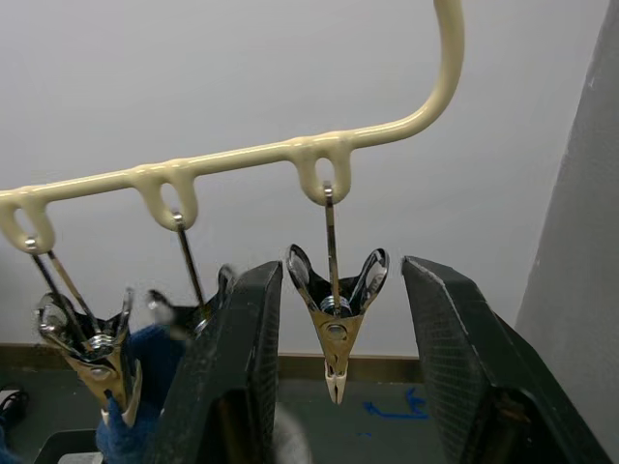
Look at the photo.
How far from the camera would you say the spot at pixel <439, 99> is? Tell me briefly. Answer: Around 12cm.
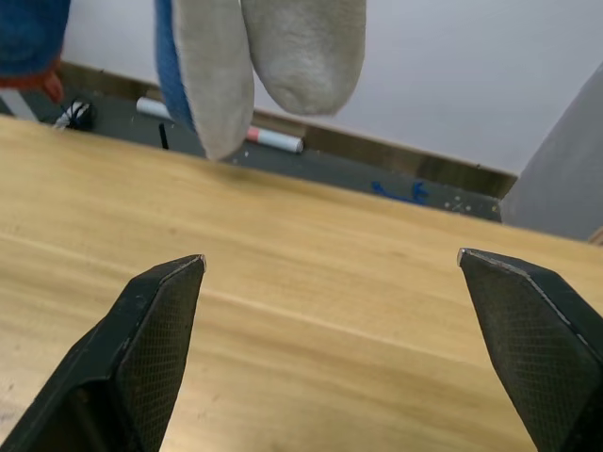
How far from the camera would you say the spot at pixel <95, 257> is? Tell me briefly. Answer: Around 25cm.
